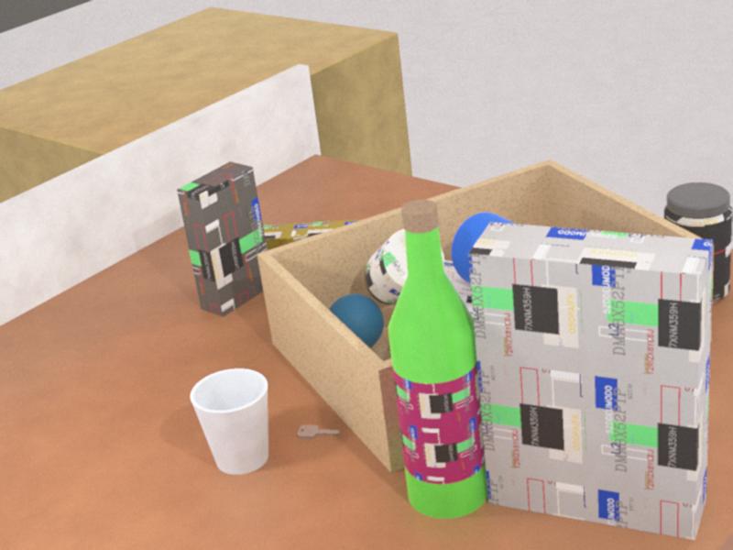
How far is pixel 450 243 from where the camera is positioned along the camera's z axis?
1.476 meters

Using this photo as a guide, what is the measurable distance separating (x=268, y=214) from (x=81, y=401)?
1.586ft

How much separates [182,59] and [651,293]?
73.45 inches

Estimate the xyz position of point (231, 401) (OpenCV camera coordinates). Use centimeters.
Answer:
(-13.8, 12.9, 123.6)

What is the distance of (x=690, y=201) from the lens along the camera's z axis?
1.350 meters

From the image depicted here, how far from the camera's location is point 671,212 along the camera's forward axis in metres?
1.365

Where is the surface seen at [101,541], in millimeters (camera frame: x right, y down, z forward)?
(-251, 252, 1143)

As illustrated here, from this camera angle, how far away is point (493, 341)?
1.035 meters

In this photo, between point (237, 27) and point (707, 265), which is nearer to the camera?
point (707, 265)

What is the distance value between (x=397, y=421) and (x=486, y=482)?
0.104m

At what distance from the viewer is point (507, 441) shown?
108.2cm

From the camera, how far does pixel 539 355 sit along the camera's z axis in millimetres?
1023

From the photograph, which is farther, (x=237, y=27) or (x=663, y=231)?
(x=237, y=27)

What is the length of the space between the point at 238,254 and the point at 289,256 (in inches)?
5.27

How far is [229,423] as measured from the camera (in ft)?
3.835

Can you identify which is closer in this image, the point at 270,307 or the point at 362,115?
the point at 270,307

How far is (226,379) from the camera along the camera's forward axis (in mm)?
1228
